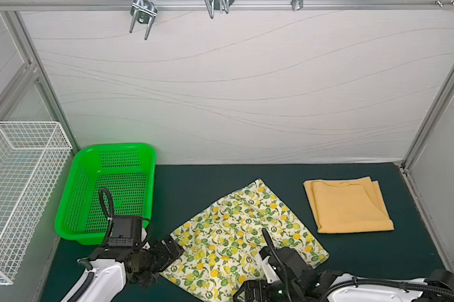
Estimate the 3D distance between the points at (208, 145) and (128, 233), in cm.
57.9
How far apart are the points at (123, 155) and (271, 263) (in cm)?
70.7
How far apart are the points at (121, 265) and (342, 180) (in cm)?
81.7
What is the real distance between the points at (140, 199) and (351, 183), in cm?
69.2
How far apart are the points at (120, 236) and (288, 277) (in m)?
0.35
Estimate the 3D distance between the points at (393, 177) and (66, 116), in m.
1.14
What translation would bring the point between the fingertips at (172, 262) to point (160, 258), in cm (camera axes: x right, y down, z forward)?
-1.0, -3.0, -10.0
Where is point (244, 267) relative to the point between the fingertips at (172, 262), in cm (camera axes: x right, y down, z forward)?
19.0, 2.4, 6.3
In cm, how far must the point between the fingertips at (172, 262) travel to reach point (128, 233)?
22.3
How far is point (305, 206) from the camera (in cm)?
113.0
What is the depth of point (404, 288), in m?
0.52
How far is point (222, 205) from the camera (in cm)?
111.4
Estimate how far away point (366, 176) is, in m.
1.18
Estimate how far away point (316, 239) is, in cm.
102.2
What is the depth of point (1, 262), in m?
0.58
